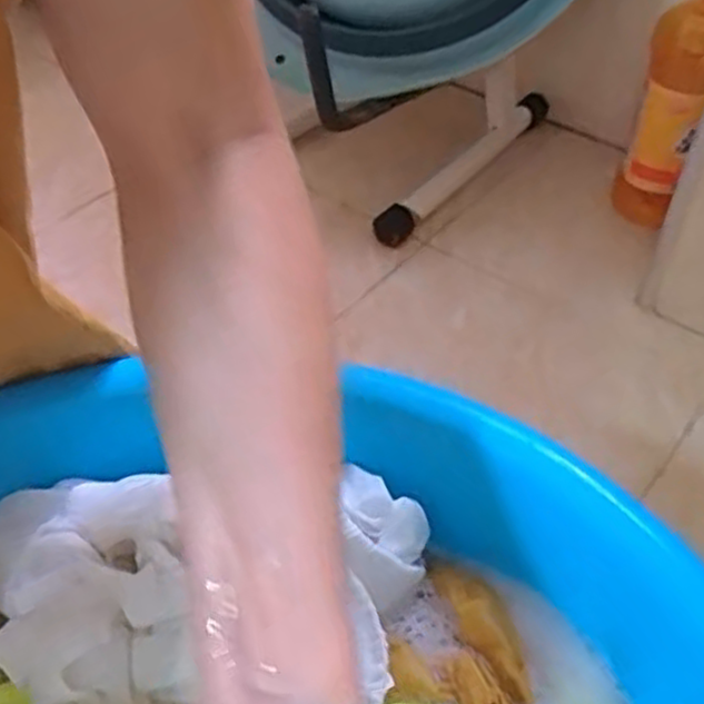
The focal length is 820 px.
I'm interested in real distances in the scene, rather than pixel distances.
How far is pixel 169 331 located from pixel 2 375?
0.162 meters

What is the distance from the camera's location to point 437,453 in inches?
17.33

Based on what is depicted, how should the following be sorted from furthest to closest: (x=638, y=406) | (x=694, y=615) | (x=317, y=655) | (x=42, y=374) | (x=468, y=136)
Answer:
1. (x=468, y=136)
2. (x=638, y=406)
3. (x=42, y=374)
4. (x=694, y=615)
5. (x=317, y=655)

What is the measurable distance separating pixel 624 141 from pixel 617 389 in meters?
0.333

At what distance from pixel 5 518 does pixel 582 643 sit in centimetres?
29.5

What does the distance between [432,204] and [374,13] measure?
0.188 m

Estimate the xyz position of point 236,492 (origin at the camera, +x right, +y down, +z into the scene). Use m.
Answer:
(-0.038, 0.048, 0.274)

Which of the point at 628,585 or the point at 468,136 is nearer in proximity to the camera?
the point at 628,585

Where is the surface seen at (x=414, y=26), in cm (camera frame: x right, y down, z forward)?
(5.3, -26.7, 69.8)

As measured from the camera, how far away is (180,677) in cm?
35.2

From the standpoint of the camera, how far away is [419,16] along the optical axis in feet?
2.283

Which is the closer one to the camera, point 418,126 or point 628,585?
point 628,585

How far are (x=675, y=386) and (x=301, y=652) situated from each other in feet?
1.644

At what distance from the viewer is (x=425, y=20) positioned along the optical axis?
695 mm

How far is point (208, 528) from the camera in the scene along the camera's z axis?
0.276 meters

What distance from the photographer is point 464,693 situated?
38.1 cm

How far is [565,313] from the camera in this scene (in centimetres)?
72.6

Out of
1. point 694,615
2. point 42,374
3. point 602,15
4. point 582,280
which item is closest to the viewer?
point 694,615

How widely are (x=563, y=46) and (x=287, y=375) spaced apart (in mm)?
751

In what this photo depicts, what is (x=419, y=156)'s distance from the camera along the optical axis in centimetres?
114.0

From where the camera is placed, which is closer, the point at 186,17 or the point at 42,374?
the point at 186,17

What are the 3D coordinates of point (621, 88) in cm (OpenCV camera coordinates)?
(27.7, -26.8, 85.0)

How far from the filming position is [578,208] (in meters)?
0.836
